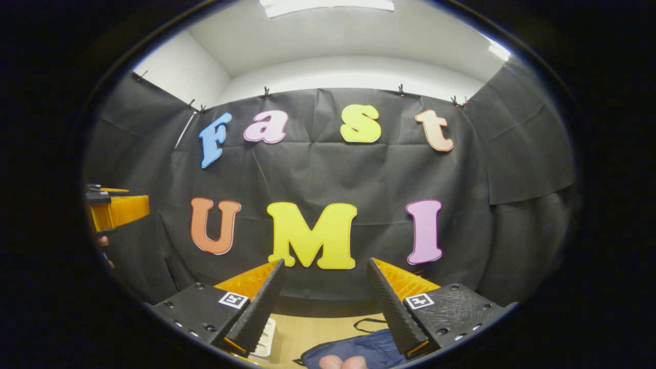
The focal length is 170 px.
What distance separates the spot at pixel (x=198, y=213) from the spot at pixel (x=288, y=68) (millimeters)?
About 2009 mm, straight-line.
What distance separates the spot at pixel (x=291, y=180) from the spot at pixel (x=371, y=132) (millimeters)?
About 437 mm, straight-line.
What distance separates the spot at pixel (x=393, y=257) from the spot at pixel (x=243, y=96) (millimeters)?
About 2086 mm, straight-line.
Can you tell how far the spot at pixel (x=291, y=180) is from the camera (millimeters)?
Roughly 664 mm from the viewpoint.
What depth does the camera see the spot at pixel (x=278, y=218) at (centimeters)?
63.0 cm.
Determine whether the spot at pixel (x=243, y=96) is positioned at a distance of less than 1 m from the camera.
No
